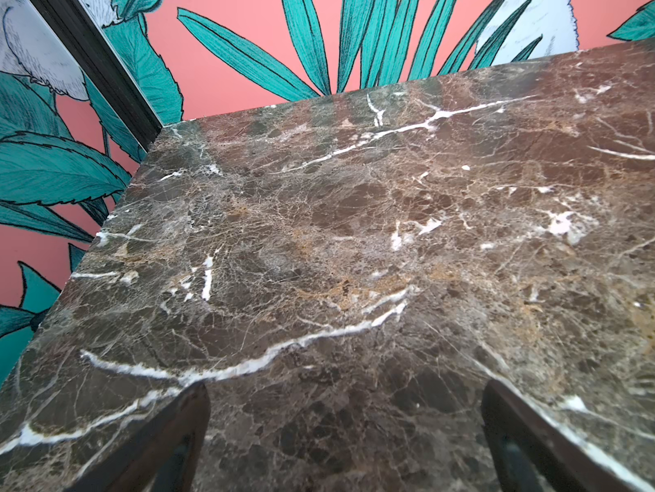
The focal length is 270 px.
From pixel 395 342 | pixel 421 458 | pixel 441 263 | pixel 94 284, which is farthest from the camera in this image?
pixel 94 284

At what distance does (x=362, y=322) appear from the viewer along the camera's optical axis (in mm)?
174

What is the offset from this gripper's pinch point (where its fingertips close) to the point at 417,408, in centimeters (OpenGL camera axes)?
(4.0, -3.0, -4.5)

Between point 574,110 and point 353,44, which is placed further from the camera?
point 353,44

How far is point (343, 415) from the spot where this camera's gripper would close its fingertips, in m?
0.06

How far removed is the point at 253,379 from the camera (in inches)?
6.63

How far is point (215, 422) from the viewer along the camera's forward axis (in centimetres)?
15.9

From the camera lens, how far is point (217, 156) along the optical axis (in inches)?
12.71

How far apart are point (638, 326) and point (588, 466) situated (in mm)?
139

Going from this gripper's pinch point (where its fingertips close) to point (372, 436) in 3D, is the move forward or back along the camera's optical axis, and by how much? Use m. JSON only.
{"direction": "forward", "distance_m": 0.043}

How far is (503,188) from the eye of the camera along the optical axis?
8.39 inches

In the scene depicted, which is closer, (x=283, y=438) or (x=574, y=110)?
(x=283, y=438)

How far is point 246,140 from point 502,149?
274mm

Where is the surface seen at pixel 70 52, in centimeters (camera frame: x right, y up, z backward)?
(-29.9, 21.3, -34.1)

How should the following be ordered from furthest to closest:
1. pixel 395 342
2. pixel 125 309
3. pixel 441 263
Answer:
pixel 125 309
pixel 441 263
pixel 395 342

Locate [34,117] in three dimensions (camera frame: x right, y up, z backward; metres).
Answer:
(-0.296, 0.123, -0.300)

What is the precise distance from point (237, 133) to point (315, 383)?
0.961ft

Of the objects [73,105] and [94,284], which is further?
[73,105]

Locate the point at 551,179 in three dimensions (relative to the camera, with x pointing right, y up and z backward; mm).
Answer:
(181, 50, -208)

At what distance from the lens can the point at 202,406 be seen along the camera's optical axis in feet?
0.32

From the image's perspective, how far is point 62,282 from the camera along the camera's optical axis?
0.31m

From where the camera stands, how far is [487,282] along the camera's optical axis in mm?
172

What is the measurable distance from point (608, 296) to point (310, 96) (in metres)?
0.39

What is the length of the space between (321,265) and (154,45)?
14.21 inches

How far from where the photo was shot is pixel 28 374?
0.669 ft

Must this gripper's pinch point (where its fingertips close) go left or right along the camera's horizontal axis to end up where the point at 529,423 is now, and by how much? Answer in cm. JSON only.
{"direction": "right", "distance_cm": 4.7}

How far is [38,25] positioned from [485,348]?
51.0cm
